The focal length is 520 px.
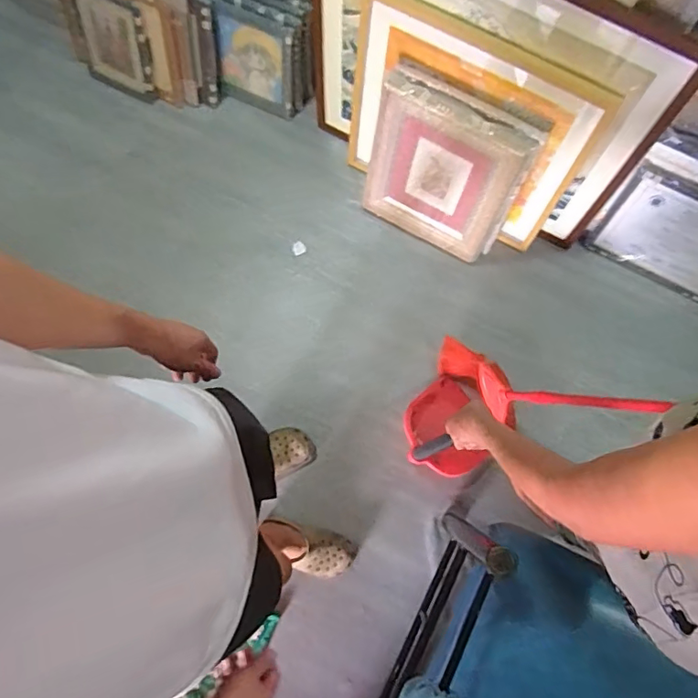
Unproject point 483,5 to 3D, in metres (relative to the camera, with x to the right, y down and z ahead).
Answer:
(0.265, -0.666, 1.018)

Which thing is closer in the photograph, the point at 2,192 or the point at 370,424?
the point at 370,424

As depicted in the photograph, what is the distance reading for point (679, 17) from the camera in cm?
89.2

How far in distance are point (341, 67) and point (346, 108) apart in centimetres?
11.5

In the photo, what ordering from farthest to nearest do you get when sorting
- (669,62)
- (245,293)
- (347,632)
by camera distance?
1. (245,293)
2. (347,632)
3. (669,62)

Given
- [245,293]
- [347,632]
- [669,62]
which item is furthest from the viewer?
[245,293]

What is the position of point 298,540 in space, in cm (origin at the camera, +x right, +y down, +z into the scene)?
(-11.9, 46.9, 127.0)

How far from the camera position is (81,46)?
1.60 m

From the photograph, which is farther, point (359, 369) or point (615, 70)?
point (359, 369)

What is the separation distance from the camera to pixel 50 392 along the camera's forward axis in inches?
12.14

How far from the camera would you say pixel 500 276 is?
1.44 m

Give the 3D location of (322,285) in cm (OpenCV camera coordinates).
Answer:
(-6.9, -17.5, 147.9)

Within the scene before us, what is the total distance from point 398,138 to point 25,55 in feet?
3.95

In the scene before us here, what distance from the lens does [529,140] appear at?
43.64 inches

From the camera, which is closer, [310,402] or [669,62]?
[669,62]

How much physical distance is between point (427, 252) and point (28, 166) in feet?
3.81

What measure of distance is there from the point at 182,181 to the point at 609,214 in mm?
1204

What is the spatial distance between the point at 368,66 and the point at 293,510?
1.10 m

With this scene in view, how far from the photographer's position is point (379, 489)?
1.32m

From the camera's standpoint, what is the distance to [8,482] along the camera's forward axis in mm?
253

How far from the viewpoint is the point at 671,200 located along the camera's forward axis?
1.25m

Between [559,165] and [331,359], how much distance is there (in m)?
0.75

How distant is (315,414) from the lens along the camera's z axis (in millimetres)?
1401
